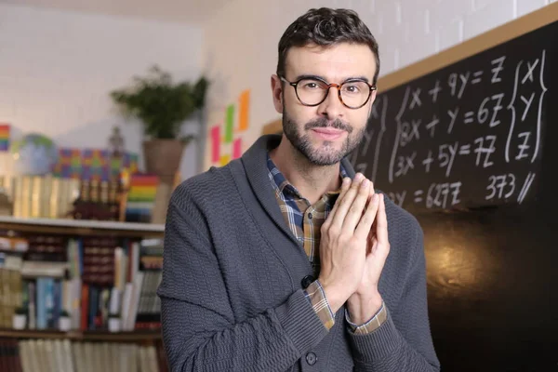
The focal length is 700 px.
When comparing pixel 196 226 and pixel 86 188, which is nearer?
pixel 196 226

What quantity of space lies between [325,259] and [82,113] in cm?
408

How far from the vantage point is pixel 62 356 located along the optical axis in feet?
13.0

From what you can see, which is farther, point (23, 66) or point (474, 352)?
point (23, 66)

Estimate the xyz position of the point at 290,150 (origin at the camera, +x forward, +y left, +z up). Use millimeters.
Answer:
(1463, -24, 75)

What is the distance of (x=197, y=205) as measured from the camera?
139 cm

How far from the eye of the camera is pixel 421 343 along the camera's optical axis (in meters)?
1.46

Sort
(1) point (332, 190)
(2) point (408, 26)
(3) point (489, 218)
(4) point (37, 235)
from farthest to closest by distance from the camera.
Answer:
1. (4) point (37, 235)
2. (2) point (408, 26)
3. (3) point (489, 218)
4. (1) point (332, 190)

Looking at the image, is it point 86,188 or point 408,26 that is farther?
point 86,188

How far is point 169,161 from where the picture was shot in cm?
489

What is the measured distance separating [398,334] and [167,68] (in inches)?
166

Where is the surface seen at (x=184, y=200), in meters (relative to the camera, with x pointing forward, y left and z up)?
(1.40, 0.19, -0.03)

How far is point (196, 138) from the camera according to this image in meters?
5.30

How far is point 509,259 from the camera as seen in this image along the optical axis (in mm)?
2000

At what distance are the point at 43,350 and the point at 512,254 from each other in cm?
287

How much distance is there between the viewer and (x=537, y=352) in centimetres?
187

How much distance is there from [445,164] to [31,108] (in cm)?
350

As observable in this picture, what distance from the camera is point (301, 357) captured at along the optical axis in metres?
1.31

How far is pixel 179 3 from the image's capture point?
4793mm

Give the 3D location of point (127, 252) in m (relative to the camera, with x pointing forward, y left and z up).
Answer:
(4.20, 0.91, -0.40)

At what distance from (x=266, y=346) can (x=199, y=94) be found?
398 cm

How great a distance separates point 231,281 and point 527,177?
101 centimetres

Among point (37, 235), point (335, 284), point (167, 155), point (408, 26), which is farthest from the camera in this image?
point (167, 155)
